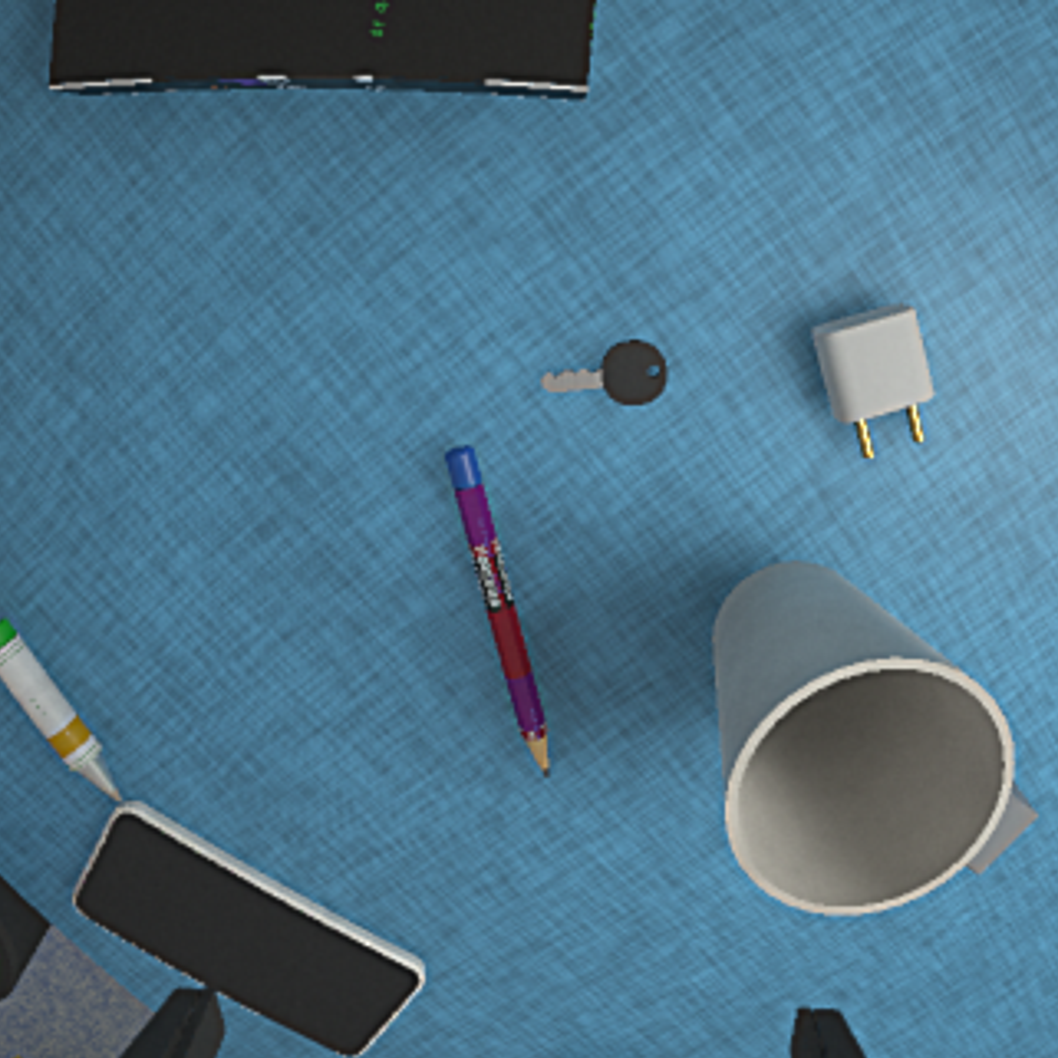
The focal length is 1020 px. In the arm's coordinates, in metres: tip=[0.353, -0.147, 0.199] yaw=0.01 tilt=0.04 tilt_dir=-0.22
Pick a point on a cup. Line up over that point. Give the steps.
Cup: at (848, 753)
Going straight down, the gripper lands at: (531, 502)
Error right in the image ≈ 0.109 m
Error up in the image ≈ -0.078 m
Image right, in the arm's axes = (cos(yaw), sin(yaw)) = (cos(0.01), sin(0.01)) = (1.000, 0.010)
Image up, in the arm's axes = (-sin(yaw), cos(yaw)) = (-0.010, 1.000)
Move = error right × image right + error up × image up = 0.109 × (1.000, 0.010) + (-0.078) × (-0.010, 1.000) = (0.110, -0.077) m
Goal = tip + move = (0.353, -0.147) + (0.110, -0.077) = (0.463, -0.224) m
Length of the move = √(0.110² + (-0.077)²) = 0.134 m
Already lined up (within 0.02 m)? 0.134 ≥ 0.02, so no
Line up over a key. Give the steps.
Key: at (617, 374)
Going straight down, the gripper lands at: (531, 502)
Error right in the image ≈ 0.028 m
Error up in the image ≈ 0.045 m
Image right, in the arm's axes = (cos(yaw), sin(yaw)) = (cos(0.01), sin(0.01)) = (1.000, 0.010)
Image up, in the arm's axes = (-sin(yaw), cos(yaw)) = (-0.010, 1.000)
Move = error right × image right + error up × image up = 0.028 × (1.000, 0.010) + 0.045 × (-0.010, 1.000) = (0.028, 0.045) m
Goal = tip + move = (0.353, -0.147) + (0.028, 0.045) = (0.381, -0.102) m
Length of the move = √(0.028² + 0.045²) = 0.053 m
Already lined up (within 0.02 m)? 0.053 ≥ 0.02, so no
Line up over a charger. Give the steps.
Charger: at (875, 367)
Going straight down, the gripper lands at: (531, 502)
Error right in the image ≈ 0.112 m
Error up in the image ≈ 0.052 m
Image right, in the arm's axes = (cos(yaw), sin(yaw)) = (cos(0.01), sin(0.01)) = (1.000, 0.010)
Image up, in the arm's axes = (-sin(yaw), cos(yaw)) = (-0.010, 1.000)
Move = error right × image right + error up × image up = 0.112 × (1.000, 0.010) + 0.052 × (-0.010, 1.000) = (0.111, 0.053) m
Goal = tip + move = (0.353, -0.147) + (0.111, 0.053) = (0.464, -0.094) m
Length of the move = √(0.111² + 0.053²) = 0.123 m
Already lined up (within 0.02 m)? 0.123 ≥ 0.02, so no
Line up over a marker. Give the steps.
Marker: at (47, 703)
Going straight down, the gripper lands at: (531, 502)
Error right in the image ≈ -0.191 m
Error up in the image ≈ -0.075 m
Image right, in the arm's axes = (cos(yaw), sin(yaw)) = (cos(0.01), sin(0.01)) = (1.000, 0.010)
Image up, in the arm's axes = (-sin(yaw), cos(yaw)) = (-0.010, 1.000)
Move = error right × image right + error up × image up = -0.191 × (1.000, 0.010) + (-0.075) × (-0.010, 1.000) = (-0.190, -0.077) m
Goal = tip + move = (0.353, -0.147) + (-0.190, -0.077) = (0.163, -0.224) m
Length of the move = √((-0.190)² + (-0.077)²) = 0.205 m
Already lined up (within 0.02 m)? 0.205 ≥ 0.02, so no
